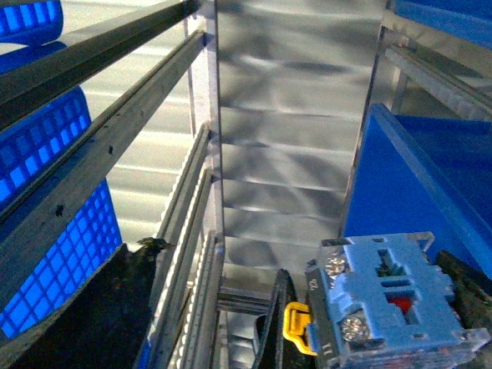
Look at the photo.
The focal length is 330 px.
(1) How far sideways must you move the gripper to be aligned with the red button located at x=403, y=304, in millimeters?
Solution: That's 28 millimeters right.
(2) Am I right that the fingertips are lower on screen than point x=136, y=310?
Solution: No.
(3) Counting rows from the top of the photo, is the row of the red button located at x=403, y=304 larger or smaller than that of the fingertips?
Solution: The row number is larger for the red button located at x=403, y=304.
